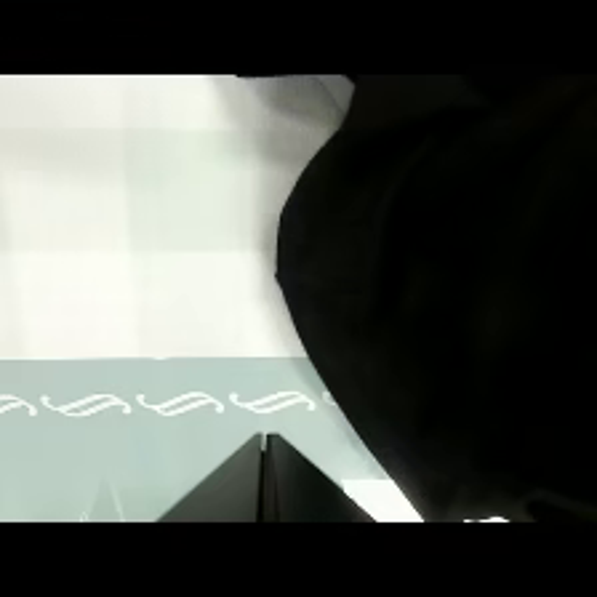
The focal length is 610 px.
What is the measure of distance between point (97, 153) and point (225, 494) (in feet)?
0.421

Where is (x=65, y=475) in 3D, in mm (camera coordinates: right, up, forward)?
(-81, -60, 256)

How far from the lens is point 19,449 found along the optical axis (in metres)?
0.248

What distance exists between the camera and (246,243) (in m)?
0.226

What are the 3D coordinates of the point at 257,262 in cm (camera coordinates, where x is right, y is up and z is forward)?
(-0.1, 2.6, 22.9)

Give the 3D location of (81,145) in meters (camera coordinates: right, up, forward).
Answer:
(-0.061, 0.064, 0.208)

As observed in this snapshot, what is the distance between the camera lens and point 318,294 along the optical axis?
8.68 inches

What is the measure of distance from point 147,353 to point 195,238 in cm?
4.9

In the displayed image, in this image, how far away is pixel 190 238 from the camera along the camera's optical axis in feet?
0.735

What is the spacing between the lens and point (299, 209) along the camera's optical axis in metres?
0.213

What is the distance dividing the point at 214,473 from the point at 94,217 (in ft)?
0.356

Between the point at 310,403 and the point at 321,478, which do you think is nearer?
the point at 321,478

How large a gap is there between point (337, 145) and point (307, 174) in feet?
0.048

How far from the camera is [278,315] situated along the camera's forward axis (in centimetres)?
23.7

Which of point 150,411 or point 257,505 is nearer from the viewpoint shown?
point 257,505

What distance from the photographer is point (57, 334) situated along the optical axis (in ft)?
0.766

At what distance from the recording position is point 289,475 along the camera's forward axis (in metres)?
0.158

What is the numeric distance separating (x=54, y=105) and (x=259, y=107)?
0.223ft

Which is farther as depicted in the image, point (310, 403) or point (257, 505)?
point (310, 403)

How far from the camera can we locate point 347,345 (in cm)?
22.5

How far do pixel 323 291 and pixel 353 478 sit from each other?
0.290ft
